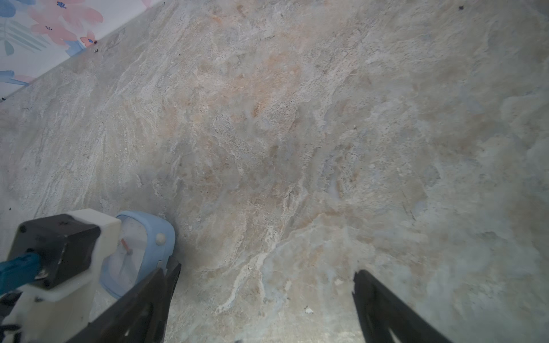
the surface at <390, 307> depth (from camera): 68 millimeters.
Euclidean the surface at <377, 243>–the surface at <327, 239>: 50 millimeters.
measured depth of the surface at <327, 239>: 219 millimeters.
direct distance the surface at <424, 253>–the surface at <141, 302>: 243 millimeters.
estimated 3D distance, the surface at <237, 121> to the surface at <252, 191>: 100 millimeters.
